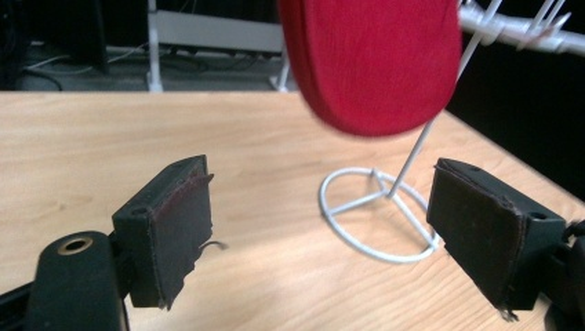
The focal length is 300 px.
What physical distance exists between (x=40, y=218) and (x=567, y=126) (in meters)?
1.33

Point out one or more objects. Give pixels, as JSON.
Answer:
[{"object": "red brim", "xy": [375, 62]}]

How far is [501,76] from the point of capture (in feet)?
3.39

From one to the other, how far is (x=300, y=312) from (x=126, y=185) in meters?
0.20

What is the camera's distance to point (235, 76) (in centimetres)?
194.1

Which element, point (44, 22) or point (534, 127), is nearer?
point (534, 127)

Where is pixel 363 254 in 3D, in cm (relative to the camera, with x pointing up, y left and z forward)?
(-8.4, -6.7, 28.3)

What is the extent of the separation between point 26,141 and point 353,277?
13.45 inches

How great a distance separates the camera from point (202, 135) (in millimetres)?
370

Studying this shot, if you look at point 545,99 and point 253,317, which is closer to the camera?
point 253,317

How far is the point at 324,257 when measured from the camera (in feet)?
0.89

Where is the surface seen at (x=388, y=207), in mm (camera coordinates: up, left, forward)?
(-48, -110, 346)

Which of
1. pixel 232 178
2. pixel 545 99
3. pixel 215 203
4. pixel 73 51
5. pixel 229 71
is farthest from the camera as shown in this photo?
pixel 229 71

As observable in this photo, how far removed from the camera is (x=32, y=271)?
0.669 ft

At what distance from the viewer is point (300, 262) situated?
0.853 ft

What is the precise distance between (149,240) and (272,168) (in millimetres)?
288

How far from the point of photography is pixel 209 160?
33.6 cm

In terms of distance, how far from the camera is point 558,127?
3.245 ft
